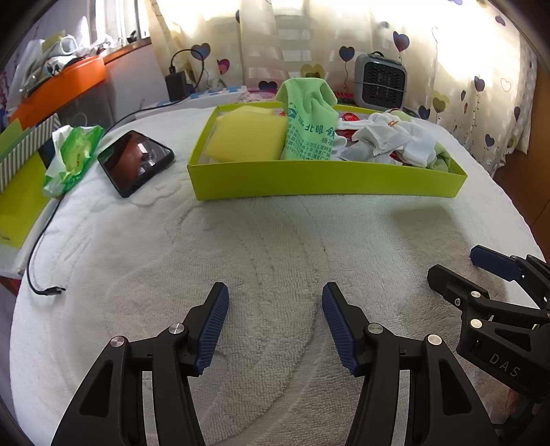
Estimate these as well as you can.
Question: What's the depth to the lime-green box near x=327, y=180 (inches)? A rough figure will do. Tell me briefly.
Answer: The lime-green box near x=327, y=180 sits 6 in from the camera.

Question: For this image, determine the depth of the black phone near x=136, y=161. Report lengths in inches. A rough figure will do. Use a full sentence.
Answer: The distance from the camera to the black phone near x=136, y=161 comes out to 8 in.

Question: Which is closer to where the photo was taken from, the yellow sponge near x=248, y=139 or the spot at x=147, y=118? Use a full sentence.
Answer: Between the spot at x=147, y=118 and the yellow sponge near x=248, y=139, the nearer to the camera turns out to be the yellow sponge near x=248, y=139.

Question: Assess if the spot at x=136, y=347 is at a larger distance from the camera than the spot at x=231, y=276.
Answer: No

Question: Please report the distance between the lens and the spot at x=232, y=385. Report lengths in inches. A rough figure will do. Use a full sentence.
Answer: The camera sees the spot at x=232, y=385 at a depth of 3 in.

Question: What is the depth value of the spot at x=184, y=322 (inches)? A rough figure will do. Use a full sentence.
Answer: By my estimate, the spot at x=184, y=322 is 3 in from the camera.

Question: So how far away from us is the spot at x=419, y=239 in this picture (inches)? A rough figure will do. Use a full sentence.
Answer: Along the camera's viewing axis, the spot at x=419, y=239 is 6 in out.

